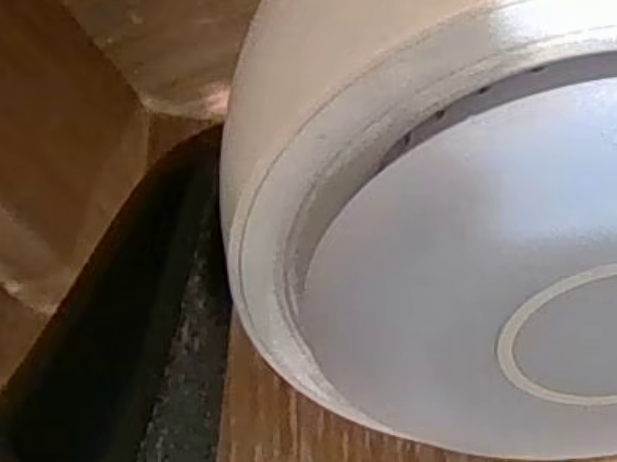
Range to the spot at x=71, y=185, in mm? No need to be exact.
233
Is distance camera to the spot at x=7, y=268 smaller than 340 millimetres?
Yep
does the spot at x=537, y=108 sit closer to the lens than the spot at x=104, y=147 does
Yep
